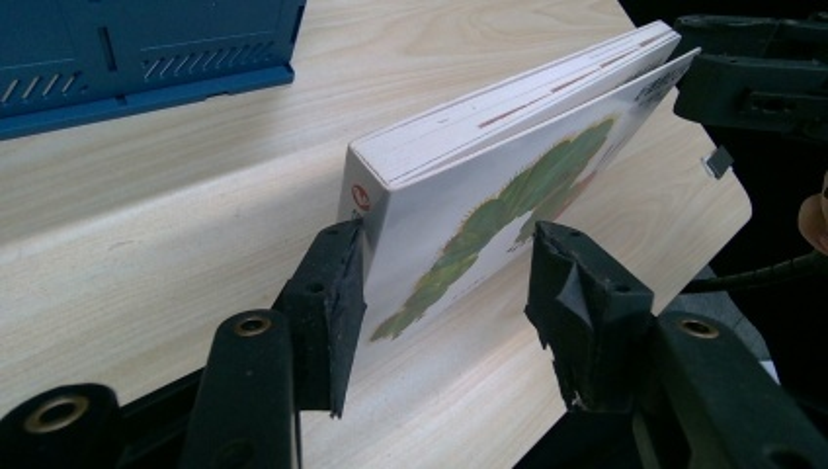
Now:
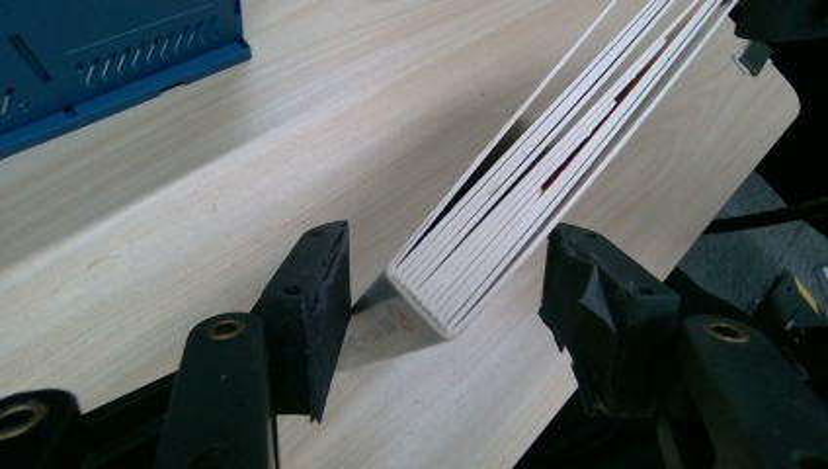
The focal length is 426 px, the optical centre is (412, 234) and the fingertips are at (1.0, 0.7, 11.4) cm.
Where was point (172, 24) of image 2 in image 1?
[236, 41]
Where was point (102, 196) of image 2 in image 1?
[136, 183]
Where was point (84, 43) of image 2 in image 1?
[157, 44]
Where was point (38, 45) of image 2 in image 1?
[118, 39]
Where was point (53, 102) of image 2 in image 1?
[110, 89]
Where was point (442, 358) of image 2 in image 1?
[427, 388]
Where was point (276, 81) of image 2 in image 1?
[311, 107]
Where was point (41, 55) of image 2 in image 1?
[116, 47]
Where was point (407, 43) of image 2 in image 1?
[431, 95]
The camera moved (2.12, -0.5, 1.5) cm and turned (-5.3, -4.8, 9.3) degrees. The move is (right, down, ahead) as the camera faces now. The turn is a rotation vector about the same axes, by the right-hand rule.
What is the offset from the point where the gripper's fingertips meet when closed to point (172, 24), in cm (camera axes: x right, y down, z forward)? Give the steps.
Same point in image 1: (236, 41)
Lens distortion: small
Corrected for the turn = (236, 41) rotated by (5.3, 4.8, -9.3) degrees = (238, 28)
Shift in x = 238 - 172 = 66 px
Pixels from centre = 238 - 412 = -174 px
Depth = (focal length × move right - pixels from centre × move ahead) / shift = (426 × 2.12 - (-174) × 1.5) / 66 = (903.12 - (-261)) / 66 = 1164.12 / 66 = 17.6 cm
Right of the camera ≈ -10.1 cm
Down from the camera ≈ -8.8 cm
Offset = (right, down, depth) - fingertips = (-10.1, -8.8, 17.6) - (1.0, 0.7, 11.4) = (-11.1, -9.5, 6.2) cm
Would closing now pinch that exact spot? no
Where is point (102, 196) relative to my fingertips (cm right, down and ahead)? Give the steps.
Same point in image 1: (136, 183)
Lens distortion: small
Corrected for the turn = (136, 183) rotated by (5.3, 4.8, -9.3) degrees = (174, 187)
Shift in x = 174 - 102 = 72 px
Pixels from centre = 174 - 412 = -238 px
Depth = (focal length × move right - pixels from centre × move ahead) / shift = (426 × 2.12 - (-238) × 1.5) / 72 = (903.12 - (-357)) / 72 = 1260.12 / 72 = 17.5 cm
Right of the camera ≈ -12.9 cm
Down from the camera ≈ -1.6 cm
Offset = (right, down, depth) - fingertips = (-12.9, -1.6, 17.5) - (1.0, 0.7, 11.4) = (-13.9, -2.3, 6.1) cm
Would closing now pinch that exact spot? no
